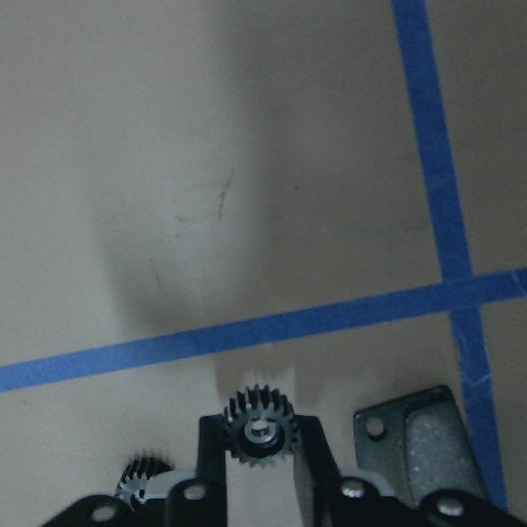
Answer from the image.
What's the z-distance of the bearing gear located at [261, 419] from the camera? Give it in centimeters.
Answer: 14.5 cm
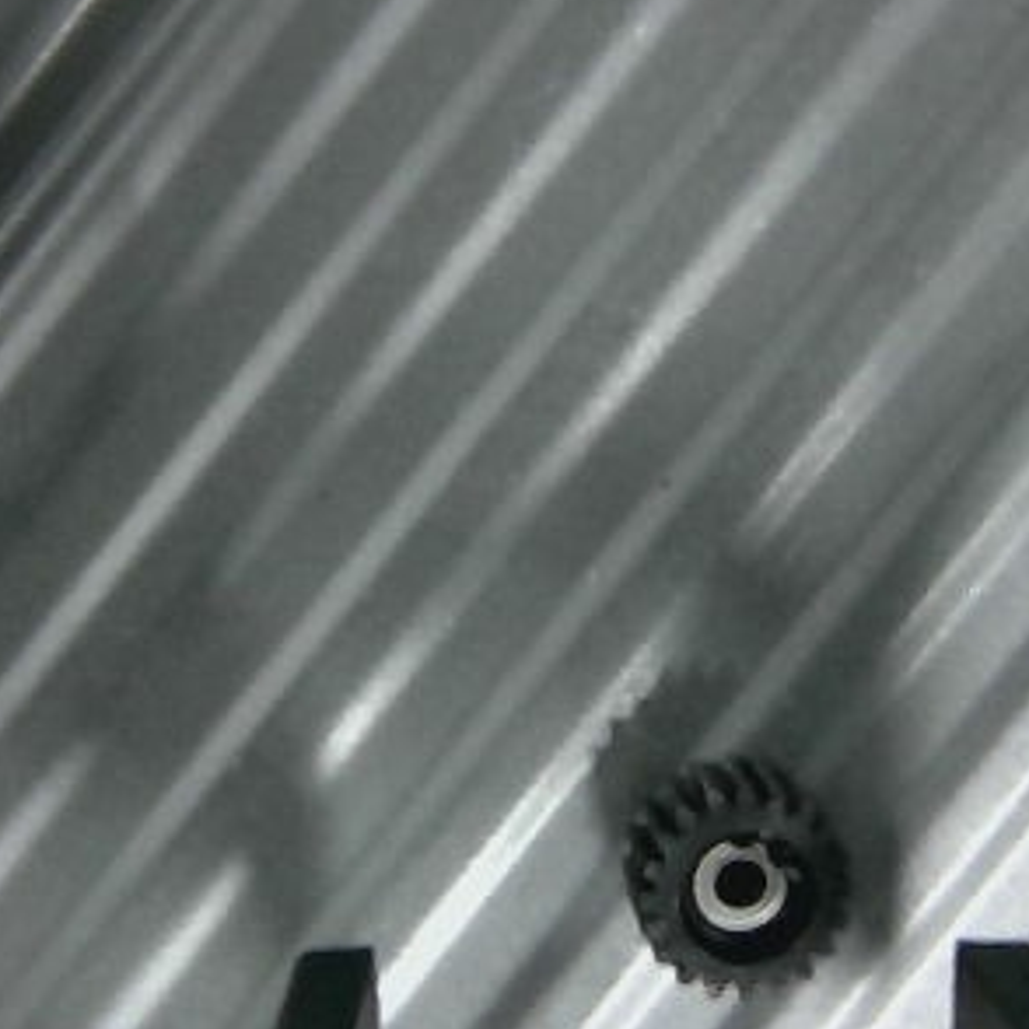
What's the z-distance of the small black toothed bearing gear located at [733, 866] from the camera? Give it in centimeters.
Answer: 16.0 cm
